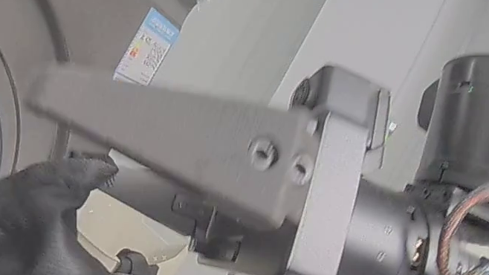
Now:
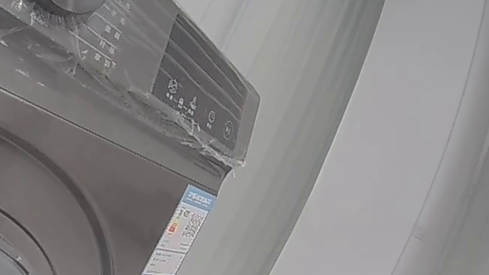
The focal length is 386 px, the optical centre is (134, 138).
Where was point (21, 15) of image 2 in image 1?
out of view
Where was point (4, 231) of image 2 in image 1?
out of view
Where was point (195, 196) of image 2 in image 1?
[158, 23]
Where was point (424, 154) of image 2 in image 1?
[393, 62]
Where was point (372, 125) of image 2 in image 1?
[345, 27]
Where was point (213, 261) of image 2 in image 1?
hidden
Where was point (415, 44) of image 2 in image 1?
out of view
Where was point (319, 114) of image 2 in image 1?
[294, 8]
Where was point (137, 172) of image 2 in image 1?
out of view
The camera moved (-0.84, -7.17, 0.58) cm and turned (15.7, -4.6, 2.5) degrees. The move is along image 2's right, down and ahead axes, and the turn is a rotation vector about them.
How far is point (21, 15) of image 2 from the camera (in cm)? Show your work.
Match in image 1: out of view, so can't triangulate
Estimated depth ~ 20.4 cm
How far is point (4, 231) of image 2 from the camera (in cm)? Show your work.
Match in image 1: out of view, so can't triangulate
Estimated depth ~ 26.7 cm
